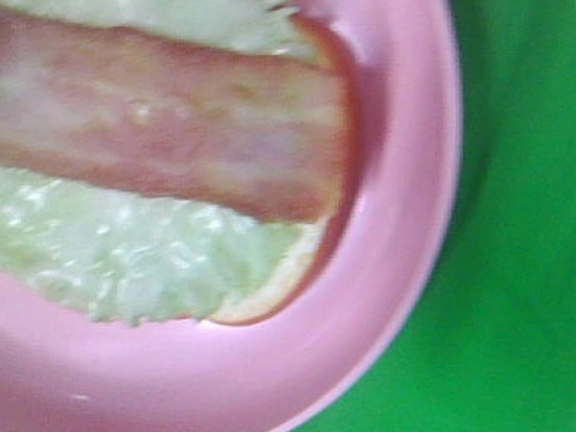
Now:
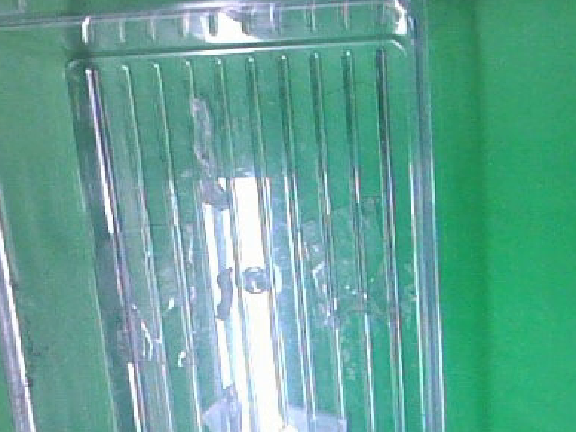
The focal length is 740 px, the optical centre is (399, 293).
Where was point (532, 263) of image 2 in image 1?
out of view
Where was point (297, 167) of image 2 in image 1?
out of view
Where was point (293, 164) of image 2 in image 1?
out of view
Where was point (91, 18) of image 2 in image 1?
out of view
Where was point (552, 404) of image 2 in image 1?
out of view
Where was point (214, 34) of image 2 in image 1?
out of view
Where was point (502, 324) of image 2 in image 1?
out of view
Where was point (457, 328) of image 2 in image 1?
out of view
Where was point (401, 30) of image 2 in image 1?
out of view
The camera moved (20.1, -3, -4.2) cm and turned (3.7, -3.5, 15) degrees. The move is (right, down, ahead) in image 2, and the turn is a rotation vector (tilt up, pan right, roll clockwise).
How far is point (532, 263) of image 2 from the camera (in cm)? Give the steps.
In image 1: out of view, so can't triangulate
Depth by eye ≈ 26.5 cm
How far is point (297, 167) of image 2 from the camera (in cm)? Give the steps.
In image 1: out of view, so can't triangulate
Depth by eye ≈ 26.5 cm
